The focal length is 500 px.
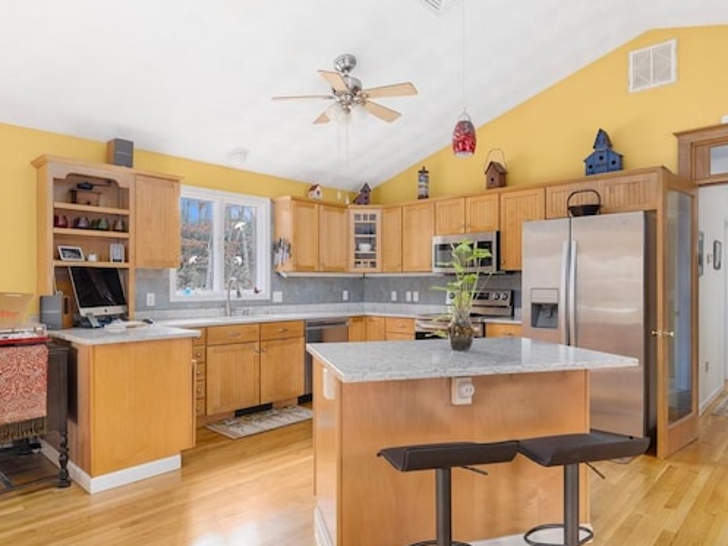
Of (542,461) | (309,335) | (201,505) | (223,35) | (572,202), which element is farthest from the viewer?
(309,335)

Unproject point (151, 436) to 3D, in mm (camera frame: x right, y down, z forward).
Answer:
(-1417, 1100, 3393)

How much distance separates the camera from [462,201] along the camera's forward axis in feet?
17.4

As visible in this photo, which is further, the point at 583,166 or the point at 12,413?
the point at 583,166

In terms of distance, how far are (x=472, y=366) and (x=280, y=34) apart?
2.74 m

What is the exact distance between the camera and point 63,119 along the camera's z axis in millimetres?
3947

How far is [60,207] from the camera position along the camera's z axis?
3.83 m

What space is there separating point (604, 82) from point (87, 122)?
4.44m

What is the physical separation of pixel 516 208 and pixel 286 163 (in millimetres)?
2450

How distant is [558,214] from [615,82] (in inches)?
52.2

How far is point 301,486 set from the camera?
3.17 metres

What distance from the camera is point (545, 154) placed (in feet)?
16.4

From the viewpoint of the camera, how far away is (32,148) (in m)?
3.95

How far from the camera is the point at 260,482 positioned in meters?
3.25

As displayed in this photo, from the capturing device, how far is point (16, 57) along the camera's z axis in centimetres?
333

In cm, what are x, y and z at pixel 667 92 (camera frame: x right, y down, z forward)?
(258, -153, 423)

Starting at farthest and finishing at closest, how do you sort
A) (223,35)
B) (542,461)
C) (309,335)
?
(309,335), (223,35), (542,461)

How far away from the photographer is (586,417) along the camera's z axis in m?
2.45

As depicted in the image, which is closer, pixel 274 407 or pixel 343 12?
pixel 343 12

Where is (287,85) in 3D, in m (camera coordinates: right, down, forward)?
(-0.61, -1.51, 4.14)

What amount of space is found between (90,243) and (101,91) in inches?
47.0

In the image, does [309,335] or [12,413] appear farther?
[309,335]

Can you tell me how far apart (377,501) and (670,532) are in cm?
160
